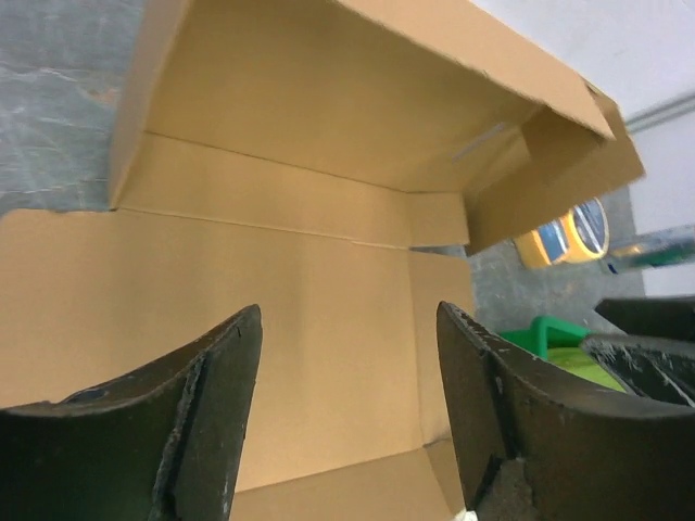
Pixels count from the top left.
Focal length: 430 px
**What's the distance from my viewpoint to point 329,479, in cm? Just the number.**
31.9

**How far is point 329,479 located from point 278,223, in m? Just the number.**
0.199

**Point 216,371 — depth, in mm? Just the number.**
100

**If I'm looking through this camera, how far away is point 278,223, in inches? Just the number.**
13.2

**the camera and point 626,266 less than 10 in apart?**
nope

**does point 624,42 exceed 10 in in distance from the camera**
yep

